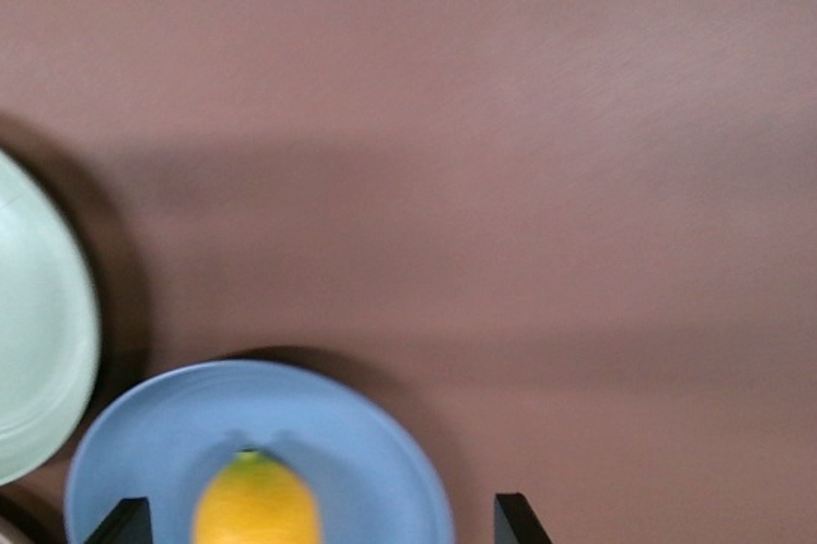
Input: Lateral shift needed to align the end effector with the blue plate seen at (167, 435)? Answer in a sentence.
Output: The lateral shift required before the jaws line up with the blue plate seen at (167, 435) is 9.0 cm left.
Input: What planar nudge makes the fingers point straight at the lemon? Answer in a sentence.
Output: Lining the jaws up with the lemon requires a translation of 3.5 cm left and 5.6 cm down.
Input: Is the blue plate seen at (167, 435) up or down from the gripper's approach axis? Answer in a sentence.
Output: In the gripper's frame, pointing straight at the blue plate seen at (167, 435) requires the gripper to move down.
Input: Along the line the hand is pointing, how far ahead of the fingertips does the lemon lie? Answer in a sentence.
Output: The approach-axis offset between the TCP and the lemon is 8.7 cm.
